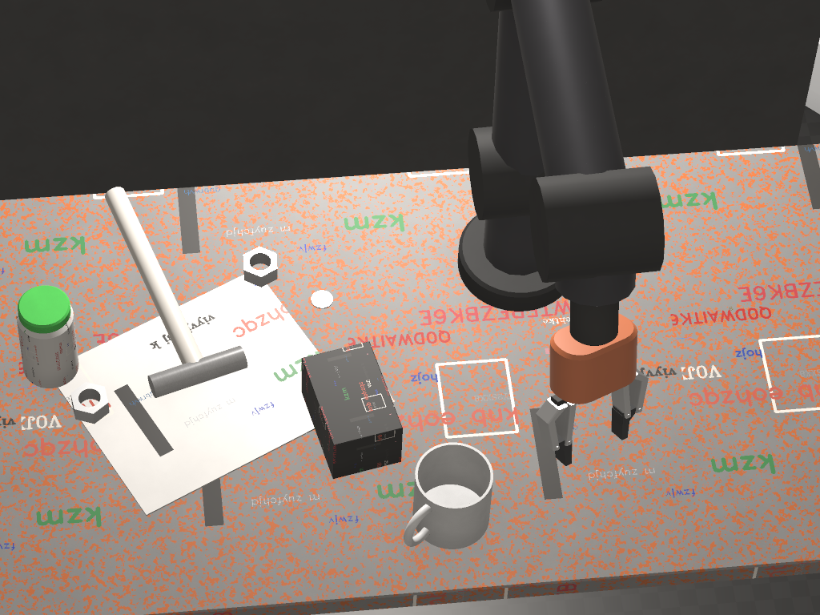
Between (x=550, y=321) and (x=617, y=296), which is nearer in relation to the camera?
(x=617, y=296)

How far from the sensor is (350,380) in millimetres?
3243

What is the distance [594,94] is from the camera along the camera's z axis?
2.909m

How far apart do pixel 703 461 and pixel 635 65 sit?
30.59 inches

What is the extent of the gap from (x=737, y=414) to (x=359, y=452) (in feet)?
1.436

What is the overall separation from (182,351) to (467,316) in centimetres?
33.2

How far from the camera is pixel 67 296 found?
323.6 centimetres

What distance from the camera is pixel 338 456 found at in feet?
10.538

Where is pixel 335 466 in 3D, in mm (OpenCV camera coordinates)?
(-82, 175, 3227)

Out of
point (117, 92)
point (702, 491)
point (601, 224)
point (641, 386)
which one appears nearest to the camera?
point (601, 224)

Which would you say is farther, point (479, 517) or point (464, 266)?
point (464, 266)

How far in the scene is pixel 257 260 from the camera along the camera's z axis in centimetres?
341.4

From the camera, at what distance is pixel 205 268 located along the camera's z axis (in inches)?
134.48

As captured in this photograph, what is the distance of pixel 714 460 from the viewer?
3.279 metres

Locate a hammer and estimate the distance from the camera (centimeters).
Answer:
(169,311), 334.4 centimeters

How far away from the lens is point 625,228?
282.6 cm

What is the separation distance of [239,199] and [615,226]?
2.518 ft

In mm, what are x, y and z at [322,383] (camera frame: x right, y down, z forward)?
(-97, 83, 3240)
